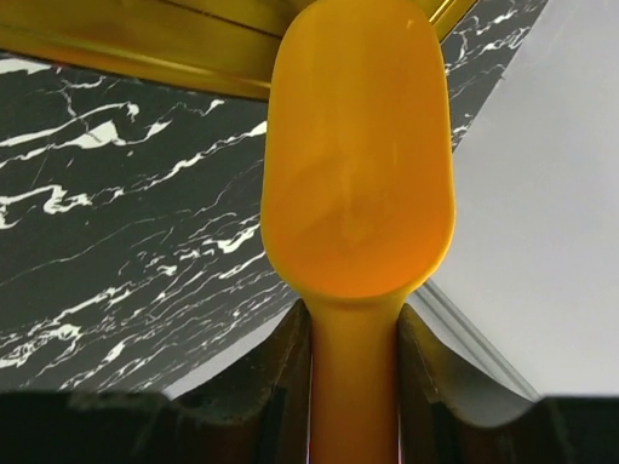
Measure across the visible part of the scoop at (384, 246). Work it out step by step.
Actual span ~ 4.5 cm
Edges: (264, 246), (450, 246)
Apparent span = 450 - 264 = 186 px
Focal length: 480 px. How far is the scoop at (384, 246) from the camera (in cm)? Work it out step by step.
Distance = focal length * actual span / apparent span = 480 * 4.5 / 186 = 11.6 cm
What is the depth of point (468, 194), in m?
0.671
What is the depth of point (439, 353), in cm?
8.4
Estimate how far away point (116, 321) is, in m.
0.364
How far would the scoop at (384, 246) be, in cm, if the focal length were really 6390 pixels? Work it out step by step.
Distance = focal length * actual span / apparent span = 6390 * 4.5 / 186 = 154.6 cm
